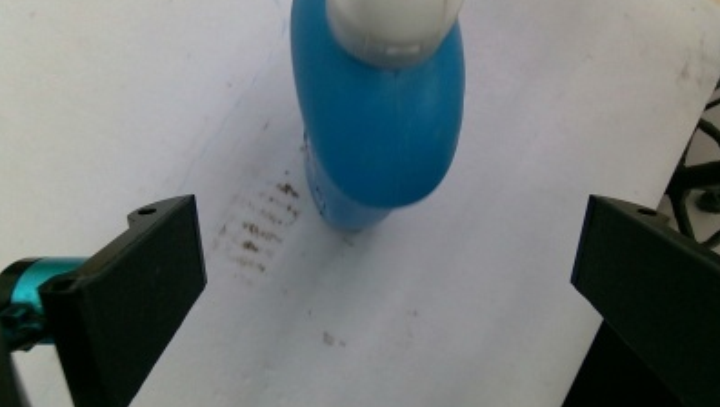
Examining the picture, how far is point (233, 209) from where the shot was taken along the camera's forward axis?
0.263 m

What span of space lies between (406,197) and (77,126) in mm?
249

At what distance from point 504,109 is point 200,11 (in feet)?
0.751

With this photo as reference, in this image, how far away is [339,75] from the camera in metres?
0.111

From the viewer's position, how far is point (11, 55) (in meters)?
0.260

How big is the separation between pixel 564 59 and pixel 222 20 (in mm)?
254

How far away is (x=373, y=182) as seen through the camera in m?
0.122

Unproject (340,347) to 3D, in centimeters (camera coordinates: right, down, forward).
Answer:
(-1.3, 9.6, 26.0)

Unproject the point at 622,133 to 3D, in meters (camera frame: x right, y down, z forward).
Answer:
(0.197, -0.053, 0.298)

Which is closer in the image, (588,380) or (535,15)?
(535,15)

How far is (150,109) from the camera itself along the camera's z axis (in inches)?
10.45

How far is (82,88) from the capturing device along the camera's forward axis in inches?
10.34

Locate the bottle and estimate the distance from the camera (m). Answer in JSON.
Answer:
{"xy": [377, 124], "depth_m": 0.113}

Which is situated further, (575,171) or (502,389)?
(575,171)

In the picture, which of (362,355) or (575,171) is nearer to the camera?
(362,355)

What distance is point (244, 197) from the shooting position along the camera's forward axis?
0.870 ft

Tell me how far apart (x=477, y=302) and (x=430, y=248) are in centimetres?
5.0

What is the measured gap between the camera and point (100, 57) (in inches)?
10.47
